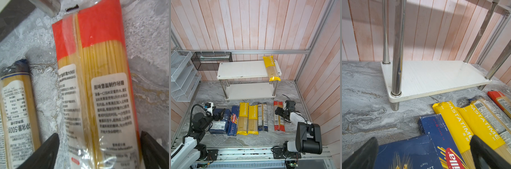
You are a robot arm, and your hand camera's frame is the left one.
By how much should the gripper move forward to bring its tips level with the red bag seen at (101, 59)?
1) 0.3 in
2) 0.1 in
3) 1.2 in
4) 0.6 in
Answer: 3
